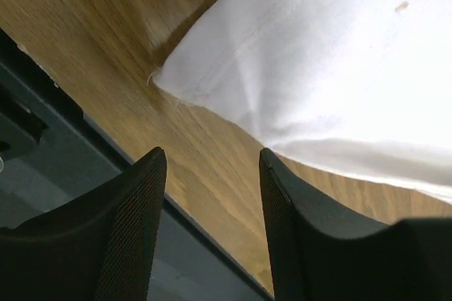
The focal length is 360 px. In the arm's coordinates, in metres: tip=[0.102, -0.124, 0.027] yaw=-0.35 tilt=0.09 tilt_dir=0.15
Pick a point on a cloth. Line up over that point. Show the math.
Cloth: pixel (359, 49)
Where the gripper would land: (207, 120)
Gap right in the image ≈ 0.059 m
Gap up in the image ≈ 0.039 m
Image right, in the arm's axes = (cos(yaw), sin(yaw)) = (cos(-0.35), sin(-0.35)) = (0.939, -0.343)
Image up, in the arm's axes = (-sin(yaw), cos(yaw)) = (0.343, 0.939)
Move = gap right × image right + gap up × image up = 0.059 × (0.939, -0.343) + 0.039 × (0.343, 0.939) = (0.069, 0.016) m
Target = tip + move = (0.102, -0.124) + (0.069, 0.016) = (0.171, -0.108) m
Length of the move = √(0.069² + 0.016²) = 0.071 m
Lined up before the move (within 0.02 m)? 0.071 ≥ 0.02, so no
